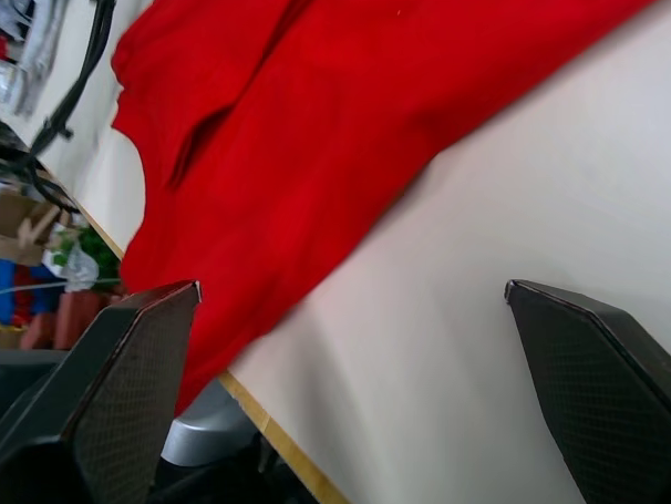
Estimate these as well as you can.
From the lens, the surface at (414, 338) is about 114mm away.
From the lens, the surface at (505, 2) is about 103mm away.
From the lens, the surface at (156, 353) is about 75mm away.
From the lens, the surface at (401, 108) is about 116mm away.
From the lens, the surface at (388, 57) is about 125mm away.
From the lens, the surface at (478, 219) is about 107mm away.
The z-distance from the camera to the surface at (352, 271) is 133mm.
